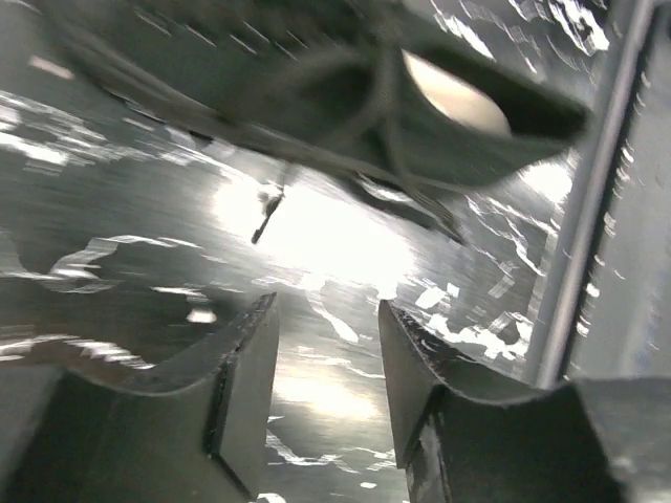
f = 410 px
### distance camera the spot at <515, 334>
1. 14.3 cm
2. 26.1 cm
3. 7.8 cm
2

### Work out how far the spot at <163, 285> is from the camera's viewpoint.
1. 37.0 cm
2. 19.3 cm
2

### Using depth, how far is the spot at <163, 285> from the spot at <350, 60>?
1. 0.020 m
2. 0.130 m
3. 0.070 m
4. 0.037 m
2

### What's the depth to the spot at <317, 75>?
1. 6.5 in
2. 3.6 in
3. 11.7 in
1

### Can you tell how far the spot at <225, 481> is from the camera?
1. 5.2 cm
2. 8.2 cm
2

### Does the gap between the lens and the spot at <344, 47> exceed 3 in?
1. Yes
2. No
1

